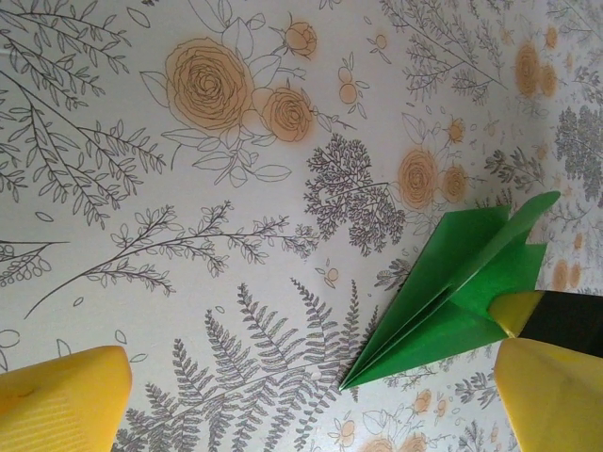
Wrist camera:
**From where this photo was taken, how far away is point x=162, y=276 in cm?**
15.6

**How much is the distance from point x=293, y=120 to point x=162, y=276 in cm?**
9.8

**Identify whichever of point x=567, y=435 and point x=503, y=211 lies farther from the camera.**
point x=503, y=211

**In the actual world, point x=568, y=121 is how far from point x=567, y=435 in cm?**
40.2

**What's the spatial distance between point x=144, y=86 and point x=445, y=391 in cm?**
28.8

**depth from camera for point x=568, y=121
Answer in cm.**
37.2

